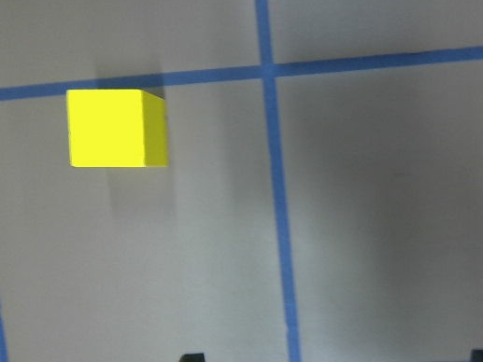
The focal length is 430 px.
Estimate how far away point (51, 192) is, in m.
0.334
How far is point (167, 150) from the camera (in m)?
0.329
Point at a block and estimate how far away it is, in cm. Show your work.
Location: (117, 125)
Opposite edges: (117, 90), (117, 166)
Span in pixels = 166 - 90 = 76 px
Physical span ≈ 5.1 cm
Distance = focal length · physical span / span in pixels = 430 · 5.1 / 76 = 28.9 cm
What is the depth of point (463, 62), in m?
0.316
